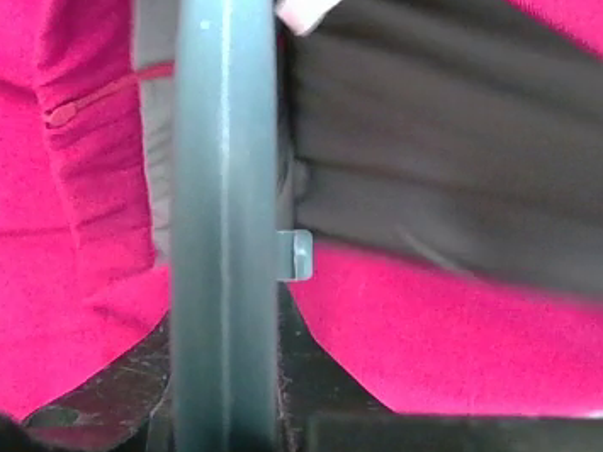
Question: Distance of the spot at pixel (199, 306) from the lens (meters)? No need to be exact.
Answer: It's roughly 0.06m from the lens.

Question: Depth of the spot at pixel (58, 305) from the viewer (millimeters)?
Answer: 315mm, roughly.

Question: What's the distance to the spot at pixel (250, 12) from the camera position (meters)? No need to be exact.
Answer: It's 0.07m away.

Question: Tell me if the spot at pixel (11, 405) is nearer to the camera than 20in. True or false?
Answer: True

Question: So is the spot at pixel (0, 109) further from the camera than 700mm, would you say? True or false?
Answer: False

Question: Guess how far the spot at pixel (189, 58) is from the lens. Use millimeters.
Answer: The depth is 67mm.

